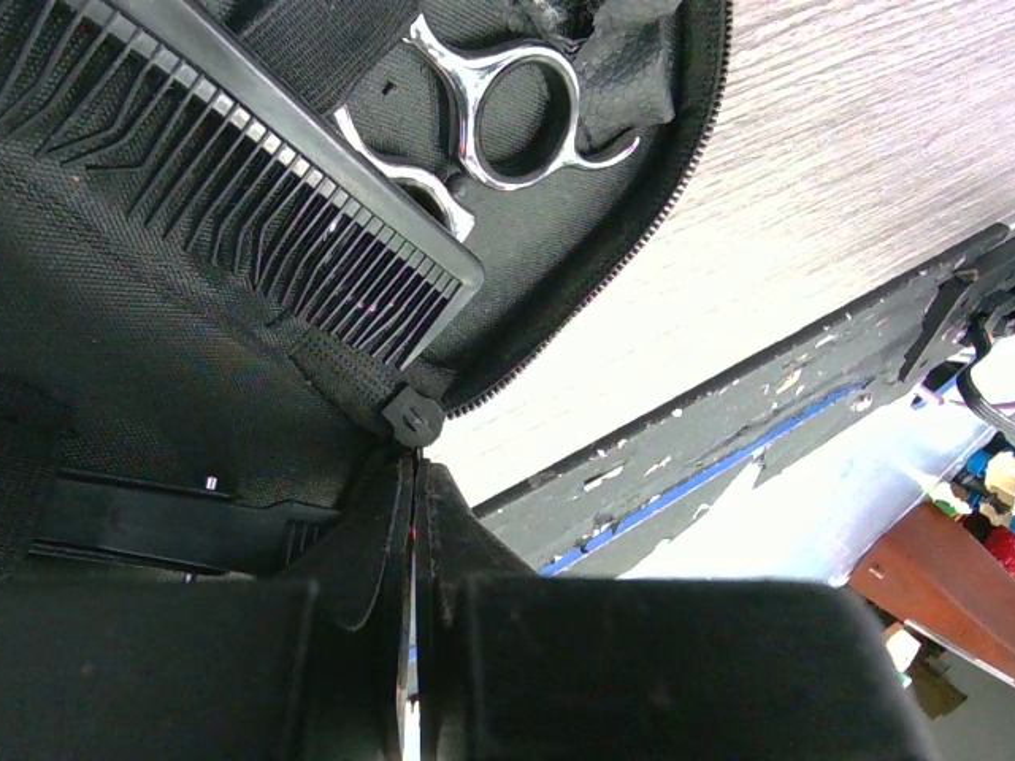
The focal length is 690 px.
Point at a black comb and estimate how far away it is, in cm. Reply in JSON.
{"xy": [116, 80], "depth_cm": 8.2}
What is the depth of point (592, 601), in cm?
3.3
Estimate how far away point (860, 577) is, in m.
0.764
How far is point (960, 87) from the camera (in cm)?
21.6
